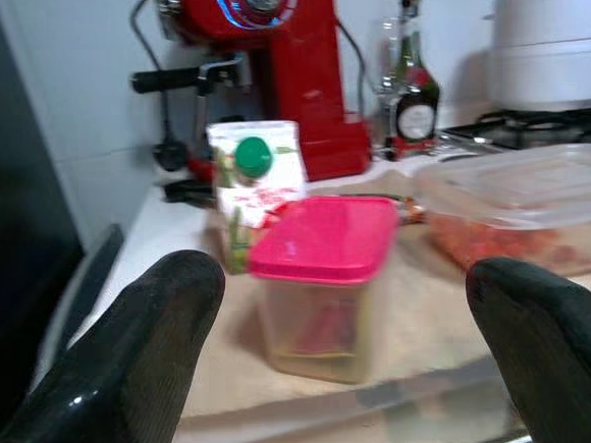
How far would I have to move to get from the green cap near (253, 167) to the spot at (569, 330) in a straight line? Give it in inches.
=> Roughly 9.7in.
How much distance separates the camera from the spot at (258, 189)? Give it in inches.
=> Roughly 11.6in.
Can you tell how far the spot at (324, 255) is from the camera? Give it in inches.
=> Roughly 7.9in.
